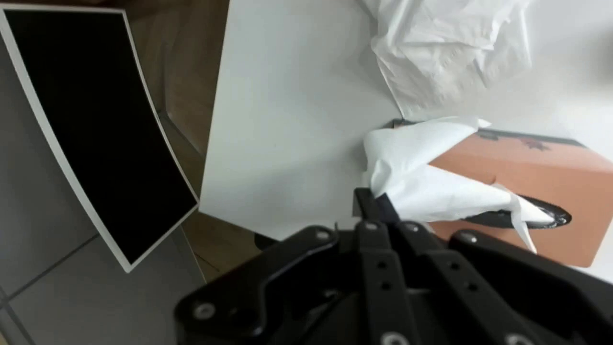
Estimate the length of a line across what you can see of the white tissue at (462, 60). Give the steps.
True size ~ 18.6 cm
Edge pixels: (377, 60), (529, 60)
Apparent size = 529 - 377 = 152 px
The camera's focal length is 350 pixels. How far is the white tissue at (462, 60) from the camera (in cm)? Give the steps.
Depth = focal length * true size / apparent size = 350 * 18.6 / 152 = 42.8 cm
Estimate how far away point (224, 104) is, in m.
0.55
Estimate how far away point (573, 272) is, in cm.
10.3
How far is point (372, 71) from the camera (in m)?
0.48
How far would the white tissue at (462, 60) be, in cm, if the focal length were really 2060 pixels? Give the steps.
Depth = focal length * true size / apparent size = 2060 * 18.6 / 152 = 252.1 cm
